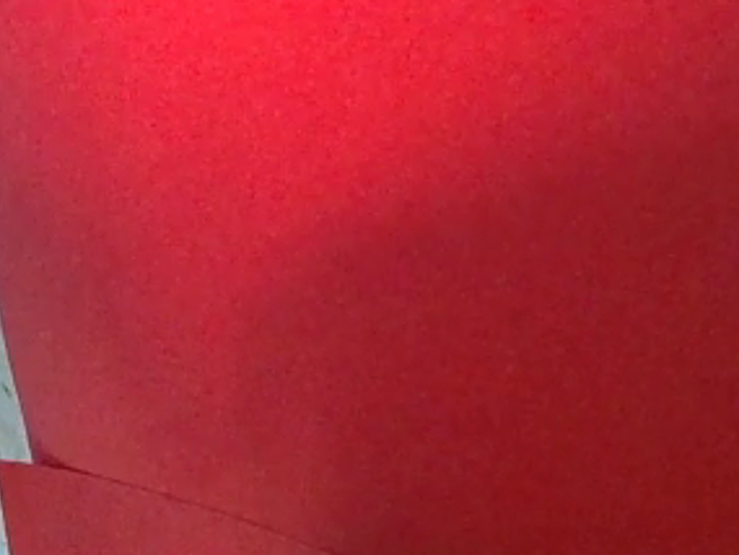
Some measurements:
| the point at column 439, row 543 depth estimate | 7.7 centimeters |
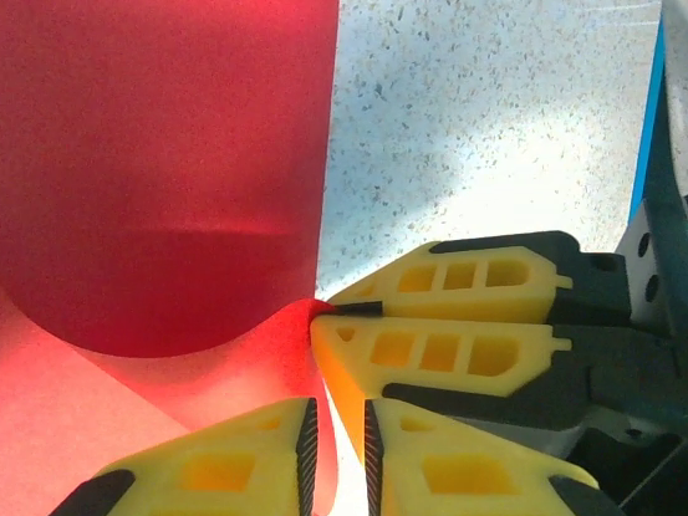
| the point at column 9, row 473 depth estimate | 10.5 centimeters |
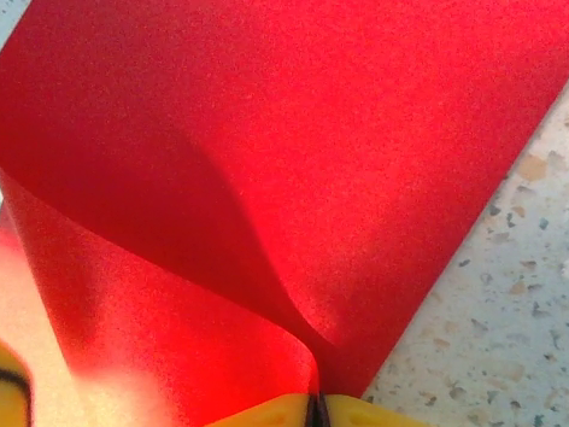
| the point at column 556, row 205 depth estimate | 7.5 centimeters |
